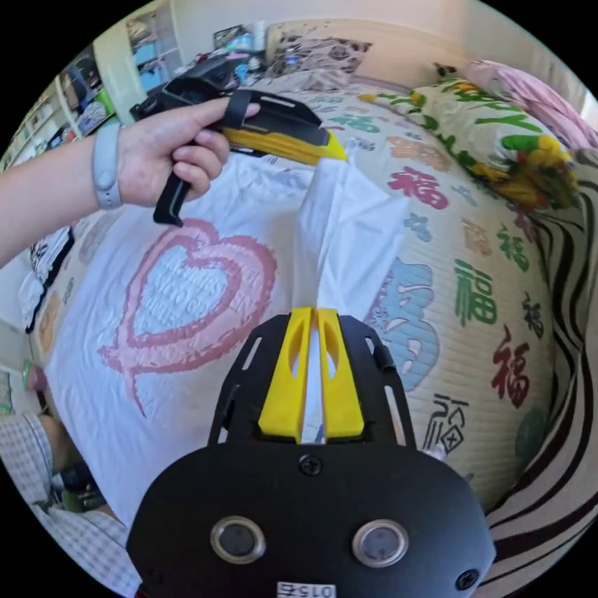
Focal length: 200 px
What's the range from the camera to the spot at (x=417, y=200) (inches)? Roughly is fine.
Somewhere near 11 in.
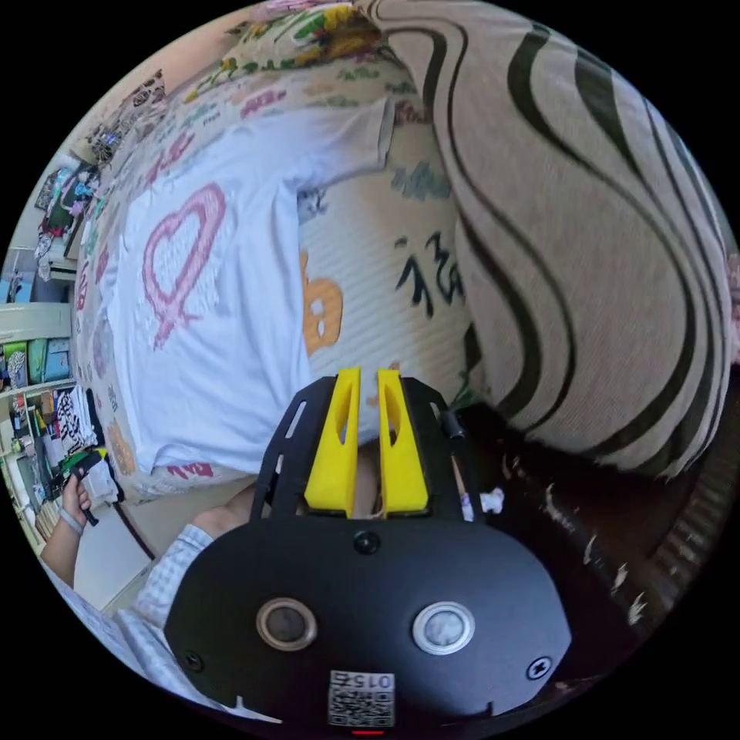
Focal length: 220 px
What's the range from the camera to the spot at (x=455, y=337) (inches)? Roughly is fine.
Somewhere near 10 in.
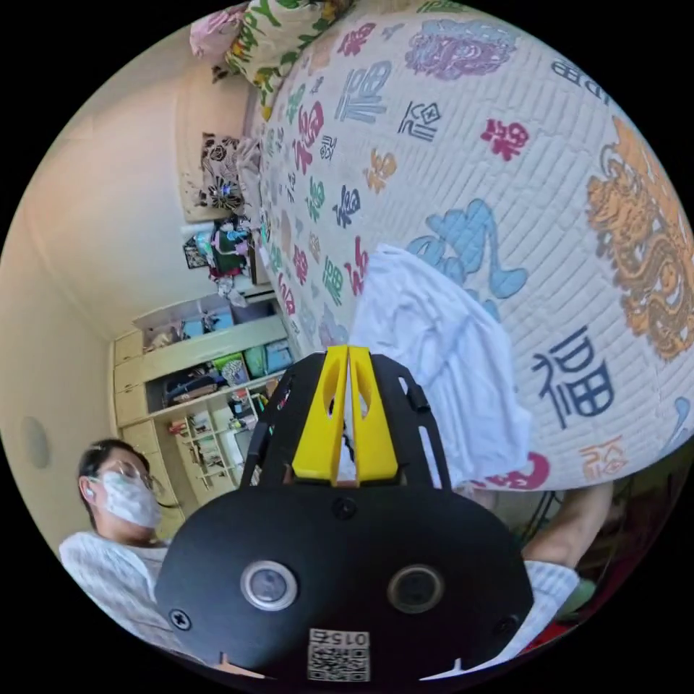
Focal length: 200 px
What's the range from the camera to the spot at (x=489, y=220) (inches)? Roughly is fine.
Somewhere near 5 in.
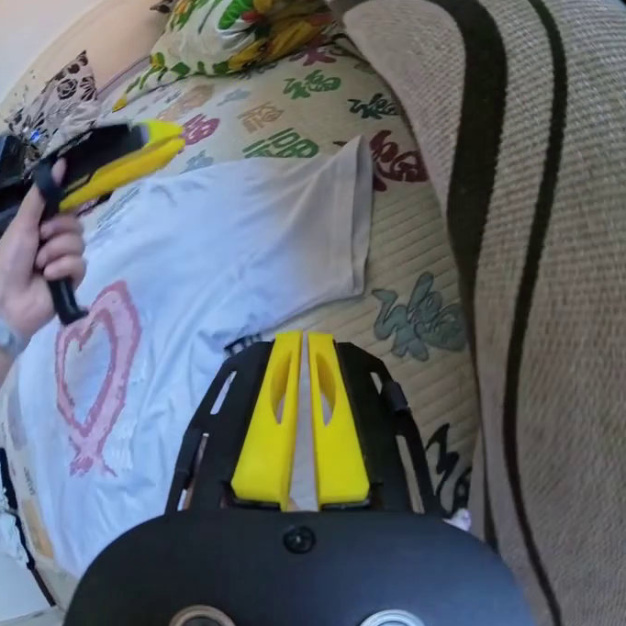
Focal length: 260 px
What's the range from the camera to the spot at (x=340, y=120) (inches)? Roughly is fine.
Somewhere near 12 in.
